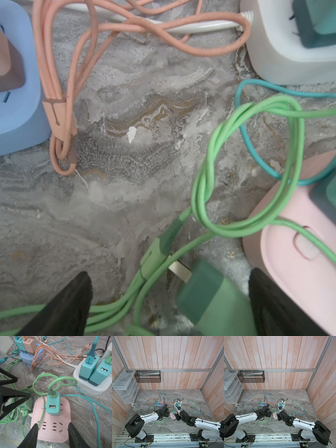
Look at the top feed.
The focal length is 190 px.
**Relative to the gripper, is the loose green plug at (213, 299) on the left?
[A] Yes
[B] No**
B

